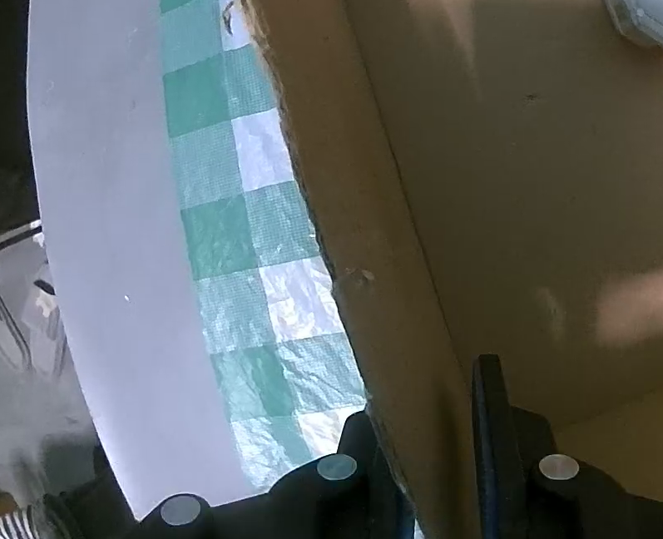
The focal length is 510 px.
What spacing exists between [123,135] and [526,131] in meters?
0.170

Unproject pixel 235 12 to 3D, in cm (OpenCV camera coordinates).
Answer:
(-4.5, -10.6, 19.3)

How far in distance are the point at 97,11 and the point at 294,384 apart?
20.0 cm

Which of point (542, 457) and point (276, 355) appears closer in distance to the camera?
point (542, 457)

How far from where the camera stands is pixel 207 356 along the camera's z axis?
0.208 metres

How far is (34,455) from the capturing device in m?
1.245

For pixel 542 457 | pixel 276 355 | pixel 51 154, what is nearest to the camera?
pixel 542 457

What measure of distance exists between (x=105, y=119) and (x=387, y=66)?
0.432 ft

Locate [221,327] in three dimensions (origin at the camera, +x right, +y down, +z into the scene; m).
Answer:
(-0.045, 0.024, 0.205)

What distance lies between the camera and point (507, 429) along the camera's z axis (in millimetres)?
87

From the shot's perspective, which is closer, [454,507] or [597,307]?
[454,507]

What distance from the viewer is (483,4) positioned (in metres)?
0.166

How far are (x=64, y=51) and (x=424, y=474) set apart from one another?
0.251 meters

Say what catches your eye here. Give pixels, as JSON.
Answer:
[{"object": "brown cardboard box wall", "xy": [312, 142]}]

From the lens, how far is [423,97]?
0.575ft

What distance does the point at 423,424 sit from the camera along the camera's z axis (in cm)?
9.6

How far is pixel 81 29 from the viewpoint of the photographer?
215 millimetres

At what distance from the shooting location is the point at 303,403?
19.9 centimetres
